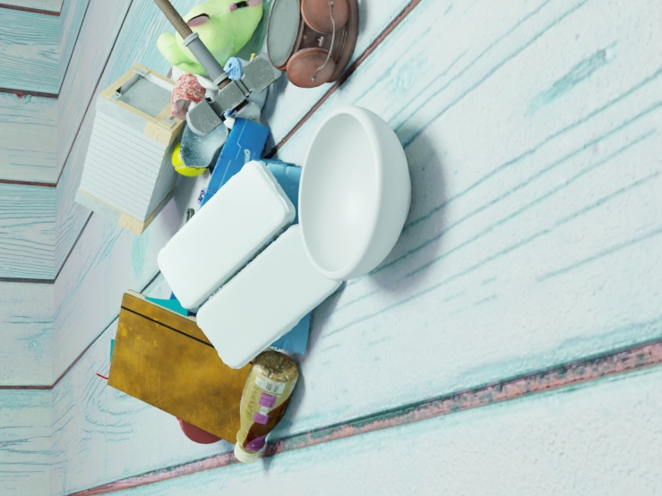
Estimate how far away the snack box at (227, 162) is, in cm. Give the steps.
Edge pixels: (257, 122), (168, 305)
True size: about 28.9 cm
Size in pixels = sqrt((257 - 168)^2 + (305 - 122)^2) = 203 px
Focal length: about 820 px
Distance = focal length * true size / size in pixels = 820 * 28.9 / 203 = 116.7 cm
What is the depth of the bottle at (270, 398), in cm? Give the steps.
Edge pixels: (281, 352), (244, 463)
True size: about 15.1 cm
Size in pixels = sqrt((281 - 244)^2 + (463 - 352)^2) = 117 px
Distance = focal length * true size / size in pixels = 820 * 15.1 / 117 = 105.8 cm
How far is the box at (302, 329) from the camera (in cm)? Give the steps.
Edge pixels: (283, 161), (292, 355)
True size: about 24.4 cm
Size in pixels = sqrt((292 - 283)^2 + (355 - 161)^2) = 194 px
Distance = focal length * true size / size in pixels = 820 * 24.4 / 194 = 103.1 cm
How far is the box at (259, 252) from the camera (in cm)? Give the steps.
Edge pixels: (202, 206), (292, 328)
True size: about 18.3 cm
Size in pixels = sqrt((292 - 202)^2 + (328 - 206)^2) = 152 px
Distance = focal length * true size / size in pixels = 820 * 18.3 / 152 = 98.7 cm
